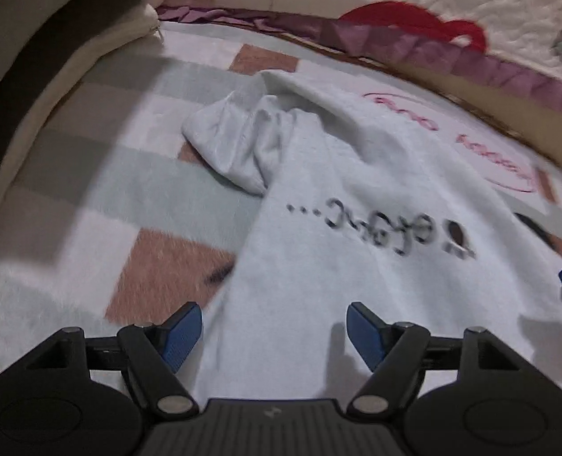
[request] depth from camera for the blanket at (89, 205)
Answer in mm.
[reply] The blanket at (89, 205) sits 206mm from the camera.
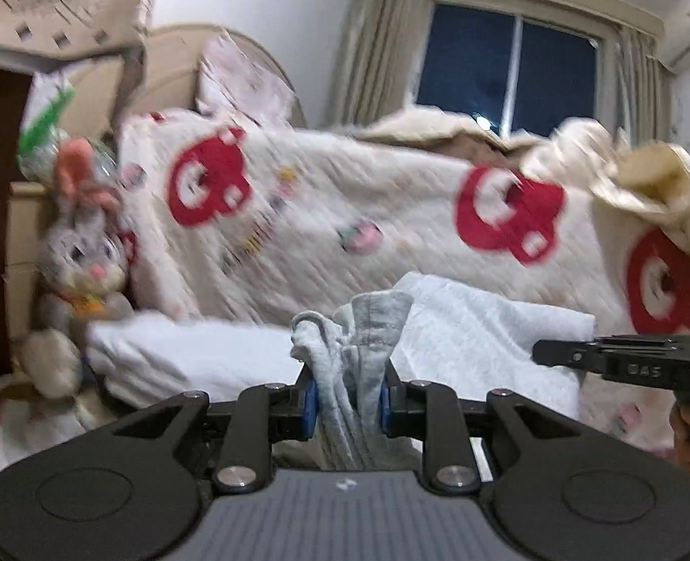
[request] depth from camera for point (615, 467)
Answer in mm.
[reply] Point (615, 467) sits 52mm from the camera.
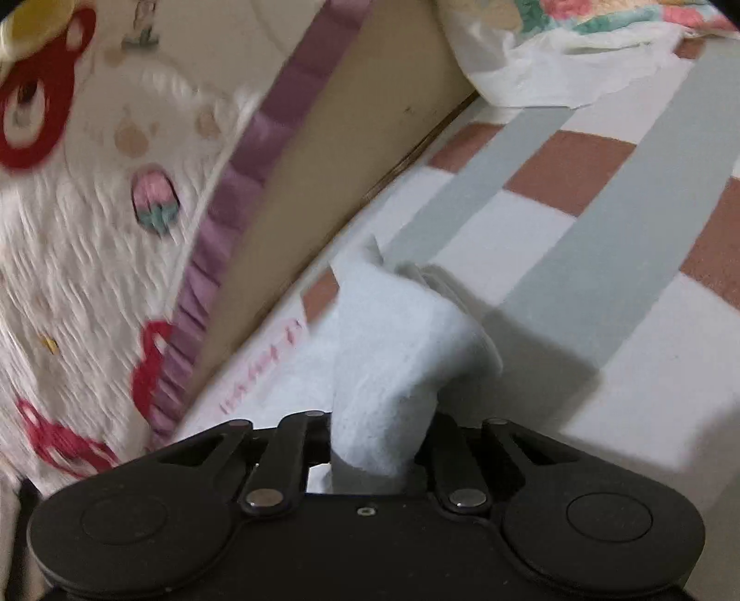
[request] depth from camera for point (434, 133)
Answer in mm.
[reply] Point (434, 133) sits 331mm from the camera.
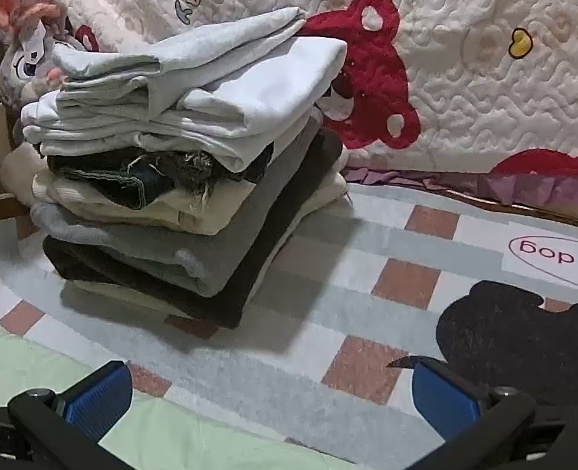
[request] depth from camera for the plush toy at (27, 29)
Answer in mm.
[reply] The plush toy at (27, 29) sits 653mm from the camera.
